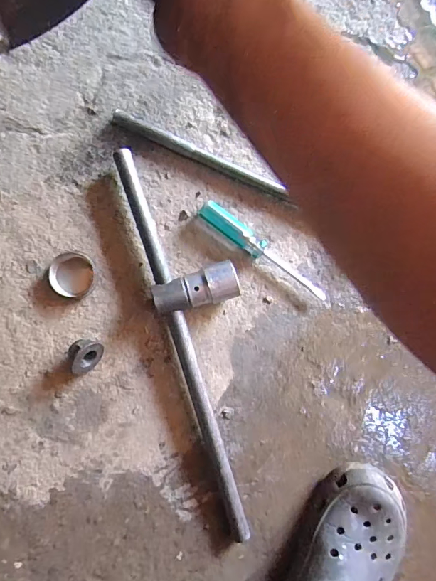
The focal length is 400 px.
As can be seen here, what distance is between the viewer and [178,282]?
43.7 cm

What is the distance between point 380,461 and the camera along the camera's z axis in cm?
48.9

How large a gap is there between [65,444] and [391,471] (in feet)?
1.28

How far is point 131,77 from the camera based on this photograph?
471 mm

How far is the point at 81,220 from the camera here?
17.97 inches

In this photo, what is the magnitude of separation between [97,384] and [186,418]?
10.9 centimetres

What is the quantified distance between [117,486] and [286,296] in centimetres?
29.4

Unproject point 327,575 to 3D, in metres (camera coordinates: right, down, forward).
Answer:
(0.115, 0.300, 0.419)

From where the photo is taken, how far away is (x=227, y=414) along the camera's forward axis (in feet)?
1.55

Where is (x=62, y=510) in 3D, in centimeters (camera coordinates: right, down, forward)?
(-17.3, 24.5, 44.5)

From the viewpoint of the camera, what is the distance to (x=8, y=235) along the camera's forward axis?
447 mm

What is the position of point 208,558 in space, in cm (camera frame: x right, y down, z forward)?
(-1.1, 31.1, 46.4)

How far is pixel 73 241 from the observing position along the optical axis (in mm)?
456

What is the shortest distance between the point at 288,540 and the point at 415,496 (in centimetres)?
16.7

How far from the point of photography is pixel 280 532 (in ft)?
1.56

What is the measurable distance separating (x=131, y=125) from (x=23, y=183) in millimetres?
139

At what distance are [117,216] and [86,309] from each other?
0.11 metres

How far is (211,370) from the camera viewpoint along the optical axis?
1.556 feet
